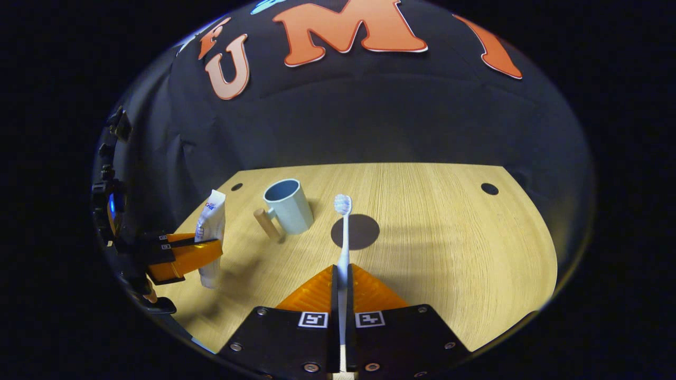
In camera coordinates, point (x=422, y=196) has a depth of 13.5 in.
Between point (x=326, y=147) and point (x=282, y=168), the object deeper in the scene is point (x=282, y=168).
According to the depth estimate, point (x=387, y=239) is 11.1 in from the camera.
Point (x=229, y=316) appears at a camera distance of 8.0 in.
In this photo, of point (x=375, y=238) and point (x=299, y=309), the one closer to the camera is point (x=299, y=309).
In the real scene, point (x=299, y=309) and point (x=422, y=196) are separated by 13.7 in, point to point.
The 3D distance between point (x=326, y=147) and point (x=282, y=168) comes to 8.3 in.
